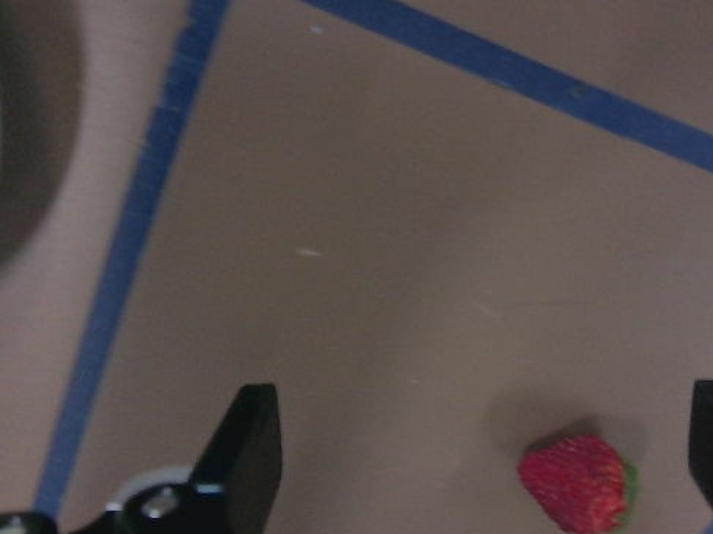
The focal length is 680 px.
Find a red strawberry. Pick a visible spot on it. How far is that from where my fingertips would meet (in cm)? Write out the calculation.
Where the fingertips would meet: at (483, 398), depth ≈ 15.9 cm
Red strawberry: at (579, 479), depth ≈ 22.0 cm
Ahead = object depth - fingertip depth = 22.0 - 15.9 = 6.1 cm
Right of the fingertips ≈ 3.5 cm
Down from the fingertips ≈ 4.1 cm
Distance = √(ahead² + right² + down²) = √(6.1² + 3.5² + 4.1²) = 8.1 cm
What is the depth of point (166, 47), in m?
0.180
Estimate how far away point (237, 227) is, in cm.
20.3
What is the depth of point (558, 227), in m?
0.206
